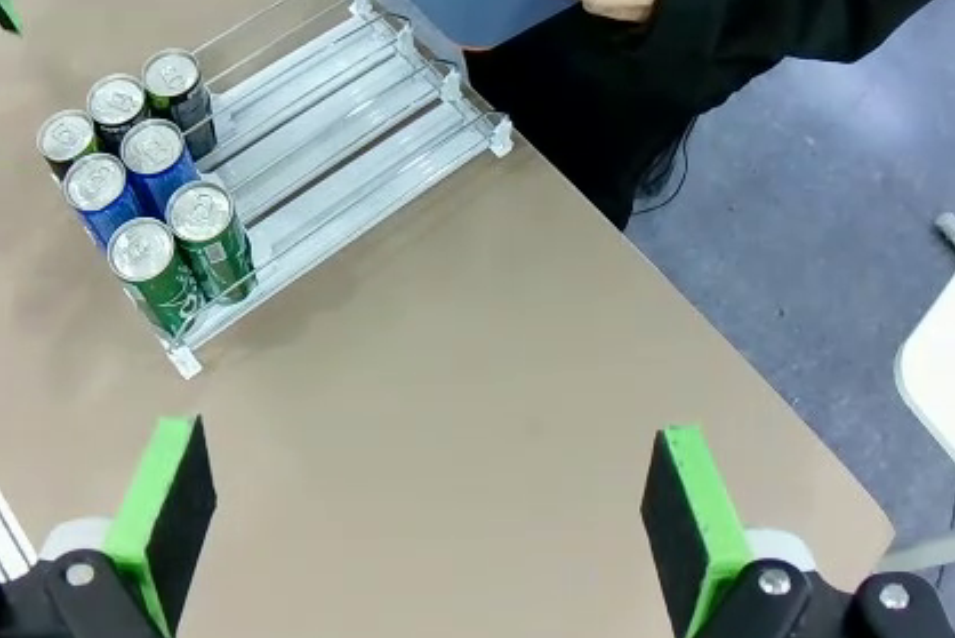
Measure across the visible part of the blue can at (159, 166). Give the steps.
Actual span ≈ 4.9 cm
Edges: (131, 179), (188, 155)
Span in the image = √((188 − 131)² + (179 − 155)²) = 62 px
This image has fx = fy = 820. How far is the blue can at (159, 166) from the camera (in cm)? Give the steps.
Depth = focal length × actual span ÷ span in the image = 820 × 4.9 ÷ 62 = 64.8 cm
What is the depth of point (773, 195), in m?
1.800
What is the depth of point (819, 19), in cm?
53.8
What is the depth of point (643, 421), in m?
0.672
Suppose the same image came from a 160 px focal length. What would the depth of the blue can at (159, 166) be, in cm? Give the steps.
Depth = focal length × actual span ÷ span in the image = 160 × 4.9 ÷ 62 = 12.6 cm
